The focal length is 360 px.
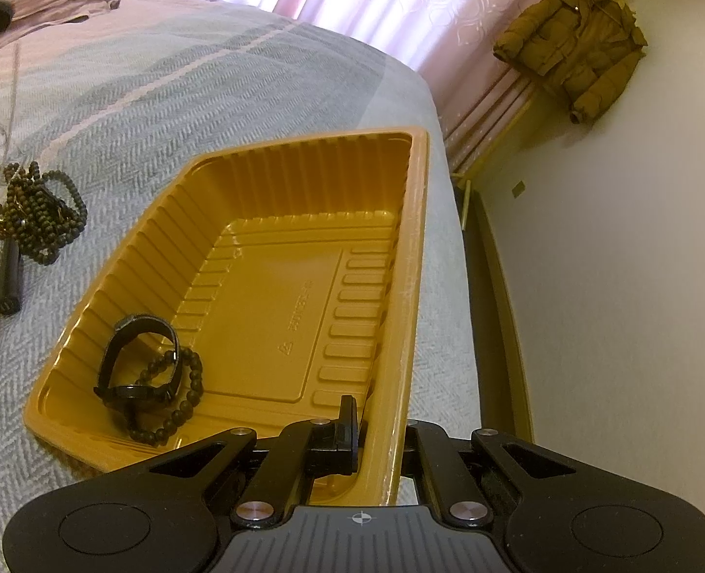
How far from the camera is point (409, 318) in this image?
0.12 m

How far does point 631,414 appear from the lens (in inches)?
30.35

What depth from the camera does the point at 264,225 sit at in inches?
11.96

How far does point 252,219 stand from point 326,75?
57.1 cm

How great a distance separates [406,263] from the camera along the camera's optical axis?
0.14 metres

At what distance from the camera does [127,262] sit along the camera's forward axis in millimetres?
214

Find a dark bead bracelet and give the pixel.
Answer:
(181, 395)

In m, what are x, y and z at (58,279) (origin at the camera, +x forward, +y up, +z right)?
(0.221, 0.012, -0.235)

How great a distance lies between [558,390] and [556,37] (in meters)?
1.50

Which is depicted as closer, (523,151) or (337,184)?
(337,184)

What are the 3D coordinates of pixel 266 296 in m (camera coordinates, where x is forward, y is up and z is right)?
(0.245, -0.007, -0.059)

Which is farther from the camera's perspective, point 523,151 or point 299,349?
point 523,151

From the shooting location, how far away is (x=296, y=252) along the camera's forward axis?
0.27 metres

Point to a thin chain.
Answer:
(13,94)

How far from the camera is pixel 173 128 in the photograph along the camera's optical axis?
1.265ft

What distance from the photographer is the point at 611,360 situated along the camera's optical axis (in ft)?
3.00

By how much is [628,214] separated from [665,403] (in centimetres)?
68.1

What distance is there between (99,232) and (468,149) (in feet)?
6.12

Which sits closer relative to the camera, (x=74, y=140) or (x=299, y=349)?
(x=299, y=349)
